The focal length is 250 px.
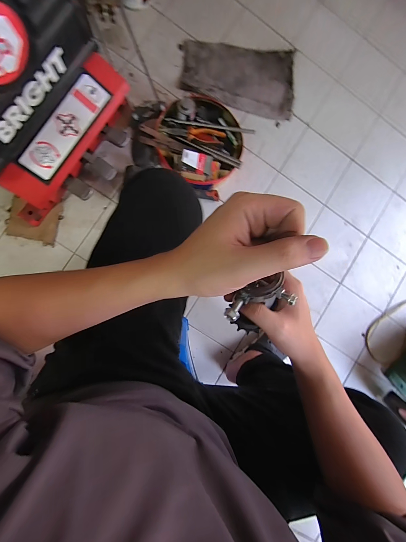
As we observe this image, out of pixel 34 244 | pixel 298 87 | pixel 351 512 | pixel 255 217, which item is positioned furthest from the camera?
pixel 298 87

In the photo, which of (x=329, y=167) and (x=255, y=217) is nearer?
(x=255, y=217)

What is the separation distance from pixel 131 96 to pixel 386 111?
87.8 cm

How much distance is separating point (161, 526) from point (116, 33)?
118.0 cm

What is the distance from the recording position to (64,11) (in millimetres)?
412

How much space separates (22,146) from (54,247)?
0.319 metres

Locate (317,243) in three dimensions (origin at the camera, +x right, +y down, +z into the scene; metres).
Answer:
(0.071, -0.017, 0.153)

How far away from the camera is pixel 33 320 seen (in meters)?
0.211

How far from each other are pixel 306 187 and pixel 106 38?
78.1 cm

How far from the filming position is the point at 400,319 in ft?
2.919

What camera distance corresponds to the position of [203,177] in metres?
0.719

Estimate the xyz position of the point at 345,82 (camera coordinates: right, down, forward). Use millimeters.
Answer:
(488, -647, 852)

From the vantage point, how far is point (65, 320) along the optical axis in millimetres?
225

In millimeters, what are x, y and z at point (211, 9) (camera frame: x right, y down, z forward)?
(27, -848, 806)

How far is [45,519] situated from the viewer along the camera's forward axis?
118mm

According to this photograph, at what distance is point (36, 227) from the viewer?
2.394ft

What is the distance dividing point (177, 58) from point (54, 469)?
104.3 centimetres

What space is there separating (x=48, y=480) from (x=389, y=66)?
1.365 metres

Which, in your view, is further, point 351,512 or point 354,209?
point 354,209

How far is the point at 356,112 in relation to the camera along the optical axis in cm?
86.8

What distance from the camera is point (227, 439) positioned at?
13.99 inches

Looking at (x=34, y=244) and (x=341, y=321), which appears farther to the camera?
(x=341, y=321)

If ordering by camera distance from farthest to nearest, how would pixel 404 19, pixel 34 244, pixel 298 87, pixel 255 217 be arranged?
pixel 404 19, pixel 298 87, pixel 34 244, pixel 255 217
